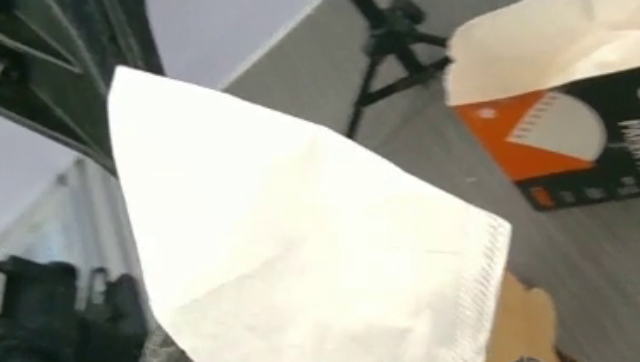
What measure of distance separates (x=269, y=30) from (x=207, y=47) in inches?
2.73

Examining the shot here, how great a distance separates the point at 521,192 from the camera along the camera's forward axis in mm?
472

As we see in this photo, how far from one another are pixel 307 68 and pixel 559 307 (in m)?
0.358

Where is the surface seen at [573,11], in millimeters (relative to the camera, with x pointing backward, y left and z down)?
(-404, -135, -89)

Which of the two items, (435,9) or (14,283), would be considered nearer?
(14,283)

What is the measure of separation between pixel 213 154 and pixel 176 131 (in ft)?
0.039

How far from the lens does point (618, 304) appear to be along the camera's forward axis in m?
0.430

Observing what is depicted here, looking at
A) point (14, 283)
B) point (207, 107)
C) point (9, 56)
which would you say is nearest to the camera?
point (207, 107)

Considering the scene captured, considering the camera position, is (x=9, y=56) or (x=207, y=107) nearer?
(x=207, y=107)

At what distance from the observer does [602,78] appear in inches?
14.32

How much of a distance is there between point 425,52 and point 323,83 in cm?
10.7

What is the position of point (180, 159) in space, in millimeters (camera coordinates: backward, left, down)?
(-185, 33, -5)

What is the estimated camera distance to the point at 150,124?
18.8 centimetres

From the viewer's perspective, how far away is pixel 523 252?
0.484 meters

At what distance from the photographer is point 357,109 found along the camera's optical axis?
0.596 meters

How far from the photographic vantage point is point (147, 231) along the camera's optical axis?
196 millimetres

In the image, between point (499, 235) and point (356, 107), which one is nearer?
point (499, 235)

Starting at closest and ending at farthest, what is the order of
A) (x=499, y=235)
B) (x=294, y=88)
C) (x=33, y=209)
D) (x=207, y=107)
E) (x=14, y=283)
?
1. (x=499, y=235)
2. (x=207, y=107)
3. (x=14, y=283)
4. (x=294, y=88)
5. (x=33, y=209)

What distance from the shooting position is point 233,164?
0.575 feet

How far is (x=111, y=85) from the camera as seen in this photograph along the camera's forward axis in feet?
0.644

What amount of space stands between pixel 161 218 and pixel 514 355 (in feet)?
0.354

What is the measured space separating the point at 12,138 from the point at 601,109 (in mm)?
648

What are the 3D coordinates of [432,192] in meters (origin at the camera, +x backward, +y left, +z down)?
(-0.143, -0.022, 0.002)
